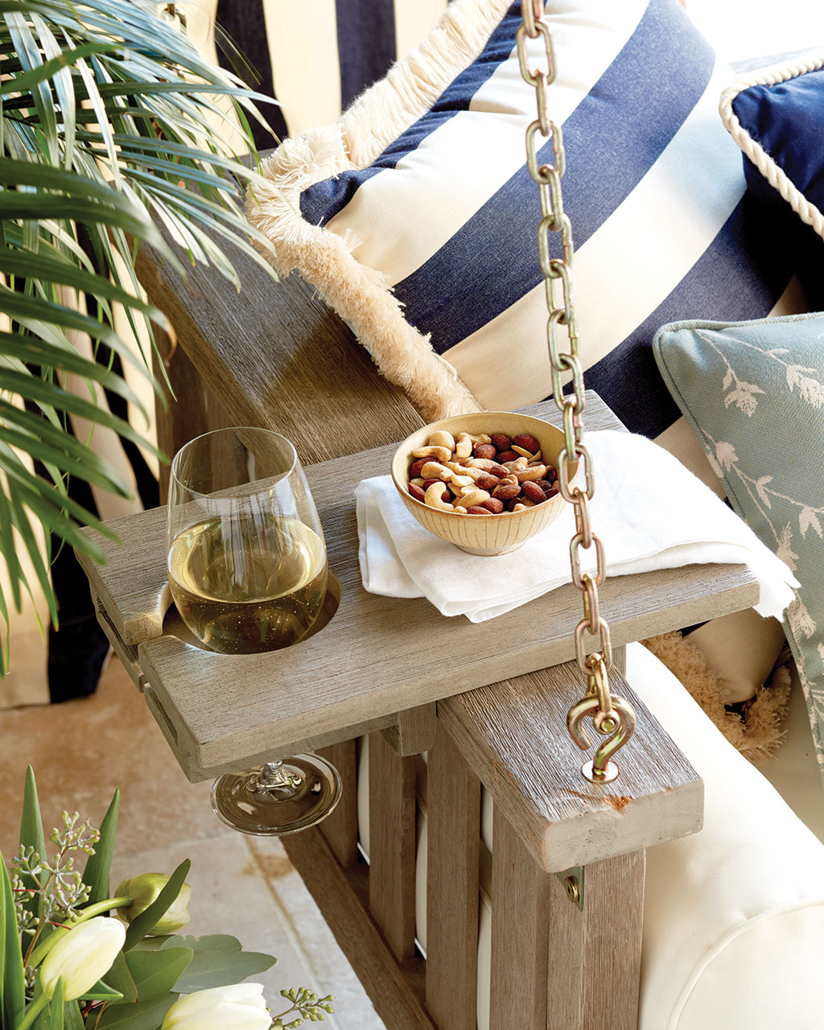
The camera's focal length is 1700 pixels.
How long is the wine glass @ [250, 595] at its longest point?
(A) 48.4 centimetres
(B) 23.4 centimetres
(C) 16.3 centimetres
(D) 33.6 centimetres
B
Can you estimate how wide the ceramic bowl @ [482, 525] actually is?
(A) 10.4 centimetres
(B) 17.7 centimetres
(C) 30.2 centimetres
A
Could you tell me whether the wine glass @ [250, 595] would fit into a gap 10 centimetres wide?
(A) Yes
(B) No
A
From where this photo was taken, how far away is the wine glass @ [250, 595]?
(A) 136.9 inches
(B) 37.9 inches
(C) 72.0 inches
B
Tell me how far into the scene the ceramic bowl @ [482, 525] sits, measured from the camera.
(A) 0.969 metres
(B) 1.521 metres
A
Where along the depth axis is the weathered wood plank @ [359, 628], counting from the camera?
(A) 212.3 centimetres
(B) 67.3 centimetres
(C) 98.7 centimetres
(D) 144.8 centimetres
C
